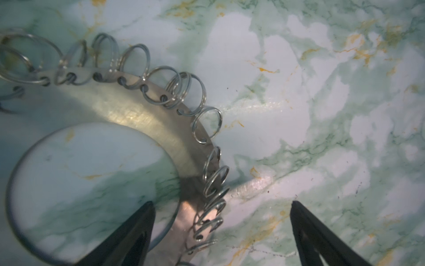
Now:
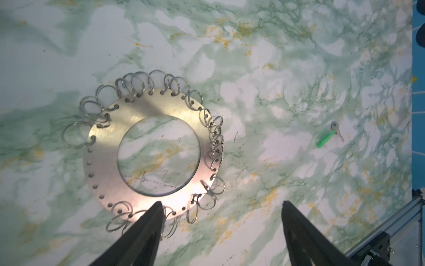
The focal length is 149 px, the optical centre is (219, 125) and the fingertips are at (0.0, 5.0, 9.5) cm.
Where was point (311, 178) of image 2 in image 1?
out of view
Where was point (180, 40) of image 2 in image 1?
[313, 58]
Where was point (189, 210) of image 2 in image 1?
out of view
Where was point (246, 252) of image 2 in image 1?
out of view
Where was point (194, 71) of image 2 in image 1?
[324, 104]
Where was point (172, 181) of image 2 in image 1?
[282, 250]
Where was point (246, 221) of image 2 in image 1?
out of view
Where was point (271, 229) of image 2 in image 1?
out of view
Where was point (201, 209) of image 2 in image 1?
out of view
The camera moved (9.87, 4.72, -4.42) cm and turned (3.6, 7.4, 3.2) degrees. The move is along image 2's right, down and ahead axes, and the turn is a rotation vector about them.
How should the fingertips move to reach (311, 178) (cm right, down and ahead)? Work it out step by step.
Match in image 1: out of view, so can't triangulate
Estimated depth: about 27.2 cm
Right of the camera: about 16.9 cm
Down from the camera: about 9.1 cm
From the fingertips = (right, down, depth) - fingertips = (16.9, 9.1, 27.2) - (0.0, 5.0, 9.5) = (16.9, 4.1, 17.7) cm
If I closed now, would that point be between the fingertips? no
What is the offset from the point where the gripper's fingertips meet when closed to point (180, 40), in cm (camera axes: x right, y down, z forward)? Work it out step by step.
Match in image 1: (313, 58)
Lens distortion: small
Without the rotation = (313, 58) rotated by (-3.6, -7.4, -3.2) degrees = (283, 69)
Shift in x = 283 - 180 = 103 px
Pixels from centre = 283 - 219 = 64 px
Depth = (focal length * move right - pixels from centre * move ahead) / shift = (149 * 9.87 - 64 * (-4.42)) / 103 = (1470.63 - (-282.88)) / 103 = 1753.51 / 103 = 17.0 cm
Right of the camera: about -4.5 cm
Down from the camera: about -9.1 cm
From the fingertips = (right, down, depth) - fingertips = (-4.5, -9.1, 17.0) - (0.0, 5.0, 9.5) = (-4.5, -14.1, 7.5) cm
If I closed now, would that point be between the fingertips? no
